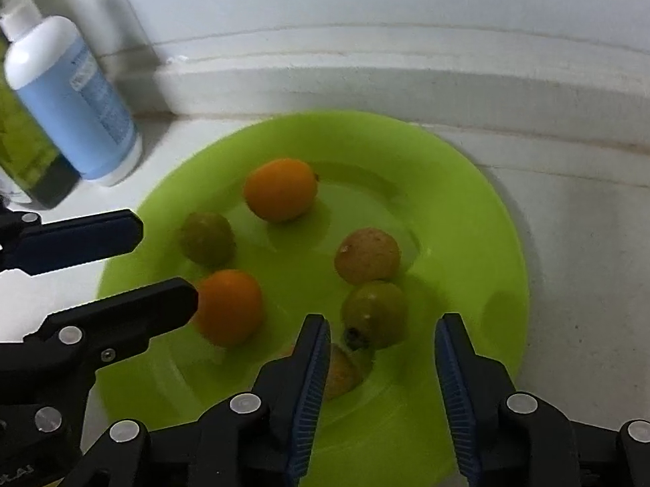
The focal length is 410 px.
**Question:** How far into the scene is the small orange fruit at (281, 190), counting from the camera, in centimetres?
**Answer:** 19.9 centimetres

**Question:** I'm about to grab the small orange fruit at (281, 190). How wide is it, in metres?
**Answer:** 0.038 metres

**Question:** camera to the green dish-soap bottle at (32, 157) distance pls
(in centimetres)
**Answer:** 22.9 centimetres

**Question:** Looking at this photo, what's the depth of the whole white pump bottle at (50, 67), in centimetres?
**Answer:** 17.8 centimetres

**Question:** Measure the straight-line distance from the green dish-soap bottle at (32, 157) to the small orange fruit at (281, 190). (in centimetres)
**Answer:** 22.2 centimetres

